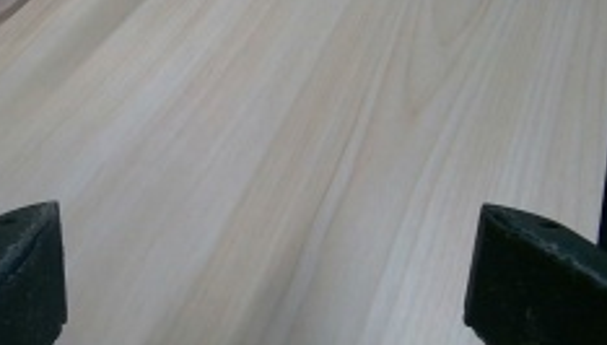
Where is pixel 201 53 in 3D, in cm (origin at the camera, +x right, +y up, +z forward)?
(-3.5, 4.0, 18.8)

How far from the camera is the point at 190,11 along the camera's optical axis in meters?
0.196

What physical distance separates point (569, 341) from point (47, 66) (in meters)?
0.156

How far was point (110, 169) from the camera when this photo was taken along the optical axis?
15.6 centimetres

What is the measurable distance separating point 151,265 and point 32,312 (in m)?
0.072

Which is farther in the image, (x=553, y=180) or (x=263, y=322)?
(x=553, y=180)

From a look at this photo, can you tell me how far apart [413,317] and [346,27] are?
10.9 centimetres

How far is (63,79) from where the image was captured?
0.167 m

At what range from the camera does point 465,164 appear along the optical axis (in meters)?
0.194

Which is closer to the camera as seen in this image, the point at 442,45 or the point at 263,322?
the point at 263,322

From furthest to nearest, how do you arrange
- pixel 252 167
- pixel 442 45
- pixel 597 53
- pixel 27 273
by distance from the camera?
1. pixel 597 53
2. pixel 442 45
3. pixel 252 167
4. pixel 27 273

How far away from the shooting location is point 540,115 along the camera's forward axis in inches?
8.49

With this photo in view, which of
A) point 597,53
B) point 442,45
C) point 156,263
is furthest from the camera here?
point 597,53

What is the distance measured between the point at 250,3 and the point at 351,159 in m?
0.071

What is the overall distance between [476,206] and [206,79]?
0.095 meters

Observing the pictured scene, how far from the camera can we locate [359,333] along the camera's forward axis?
15.3cm

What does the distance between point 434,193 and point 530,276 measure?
10.1cm

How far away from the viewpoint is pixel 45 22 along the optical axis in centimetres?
17.6

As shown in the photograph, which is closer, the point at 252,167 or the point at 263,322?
the point at 263,322

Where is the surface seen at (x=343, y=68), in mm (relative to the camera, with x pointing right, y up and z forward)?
(13, 36, 202)

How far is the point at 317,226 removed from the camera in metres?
0.166

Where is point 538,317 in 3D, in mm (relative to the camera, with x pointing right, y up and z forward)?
(32, -20, 83)

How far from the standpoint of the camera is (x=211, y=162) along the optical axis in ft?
0.549
